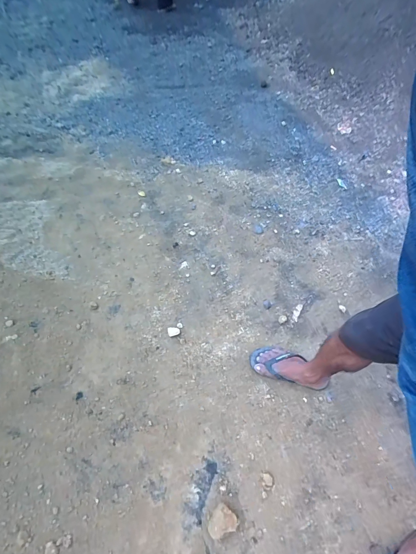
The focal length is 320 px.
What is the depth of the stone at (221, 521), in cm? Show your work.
Edge pixels: (221, 502), (221, 539)
Actual size ≈ 9.9 cm
Size in the image = 539 - 502 = 37 px
Distance = focal length · actual size / size in the image = 320 · 9.9 / 37 = 85.6 cm
